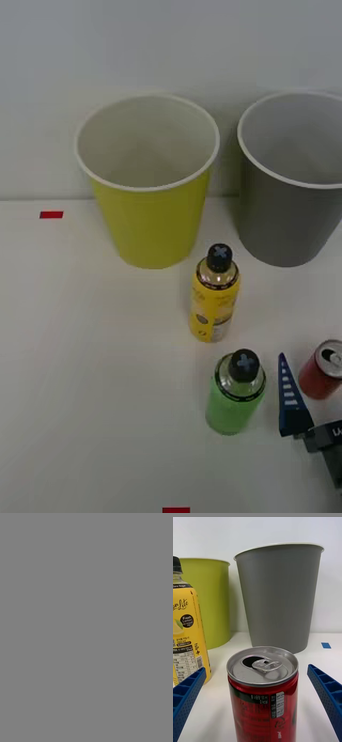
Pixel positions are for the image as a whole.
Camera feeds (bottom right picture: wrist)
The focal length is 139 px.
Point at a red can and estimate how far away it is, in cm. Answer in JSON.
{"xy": [262, 695], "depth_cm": 8.0}
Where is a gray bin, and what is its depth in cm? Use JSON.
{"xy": [278, 593], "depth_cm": 27.5}
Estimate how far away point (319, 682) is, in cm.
11.8
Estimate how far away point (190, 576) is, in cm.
30.4
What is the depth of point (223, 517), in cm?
41.3
